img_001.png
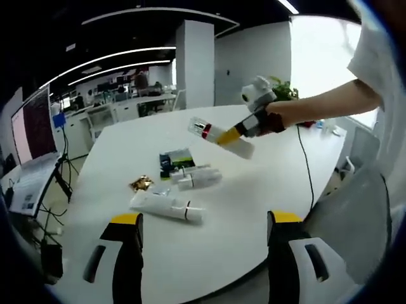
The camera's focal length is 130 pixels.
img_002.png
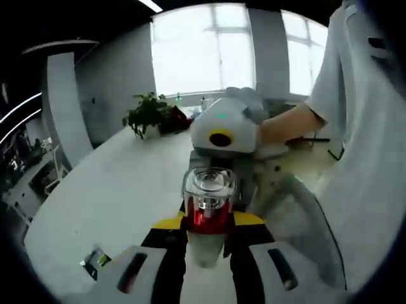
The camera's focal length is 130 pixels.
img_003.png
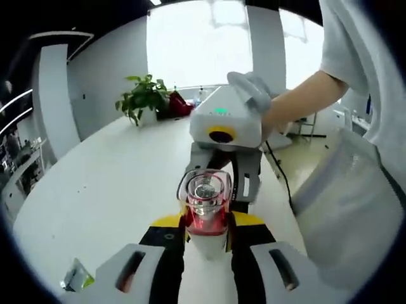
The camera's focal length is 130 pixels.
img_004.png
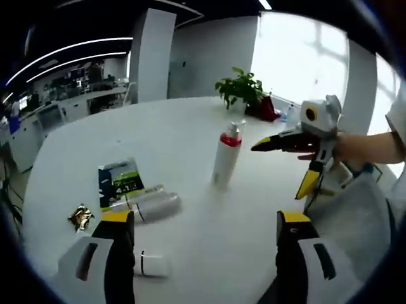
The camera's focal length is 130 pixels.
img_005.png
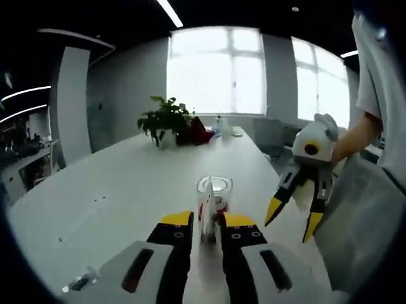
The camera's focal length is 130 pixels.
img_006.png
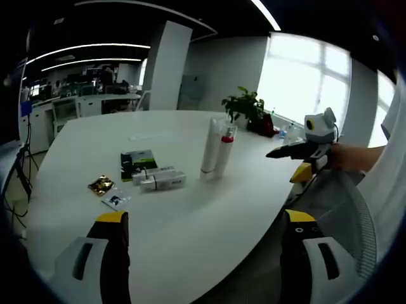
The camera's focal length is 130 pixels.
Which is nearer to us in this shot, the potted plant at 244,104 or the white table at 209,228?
the white table
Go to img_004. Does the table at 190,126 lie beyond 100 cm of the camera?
nope
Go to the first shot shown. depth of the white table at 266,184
35.7 cm
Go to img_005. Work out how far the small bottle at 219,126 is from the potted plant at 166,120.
65.5 cm
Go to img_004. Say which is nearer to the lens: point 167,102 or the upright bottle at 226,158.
the upright bottle at 226,158
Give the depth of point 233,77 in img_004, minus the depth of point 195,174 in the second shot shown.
220.8 cm
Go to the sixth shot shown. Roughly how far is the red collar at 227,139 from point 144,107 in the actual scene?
287.8 cm
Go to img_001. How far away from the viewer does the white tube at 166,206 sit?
27.1 cm
